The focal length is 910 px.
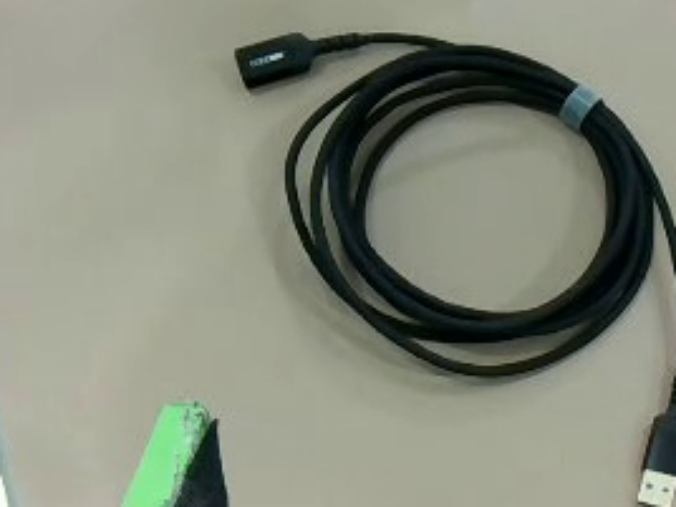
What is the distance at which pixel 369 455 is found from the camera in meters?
0.321

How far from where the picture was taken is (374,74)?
1.240 ft

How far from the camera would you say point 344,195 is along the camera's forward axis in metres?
0.350

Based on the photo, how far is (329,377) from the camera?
13.21 inches

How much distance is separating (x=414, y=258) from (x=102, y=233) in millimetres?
126

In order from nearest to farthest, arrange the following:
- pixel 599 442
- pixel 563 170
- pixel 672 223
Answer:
pixel 599 442
pixel 672 223
pixel 563 170

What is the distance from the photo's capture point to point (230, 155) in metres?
0.381

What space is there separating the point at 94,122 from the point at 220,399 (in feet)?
0.458

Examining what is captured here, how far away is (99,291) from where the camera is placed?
35.4 centimetres

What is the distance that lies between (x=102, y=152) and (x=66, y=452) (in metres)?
0.130

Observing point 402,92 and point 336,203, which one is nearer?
point 336,203

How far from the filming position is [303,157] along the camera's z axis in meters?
0.379

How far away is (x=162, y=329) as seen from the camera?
34.6cm

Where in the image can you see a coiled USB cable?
[578,112]

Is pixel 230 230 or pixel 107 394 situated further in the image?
pixel 230 230

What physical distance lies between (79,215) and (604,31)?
0.820ft

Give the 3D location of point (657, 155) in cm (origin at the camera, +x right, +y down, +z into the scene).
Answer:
(13.7, -4.2, 37.7)

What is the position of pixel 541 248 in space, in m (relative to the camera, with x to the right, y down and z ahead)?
(0.080, -0.002, 0.358)
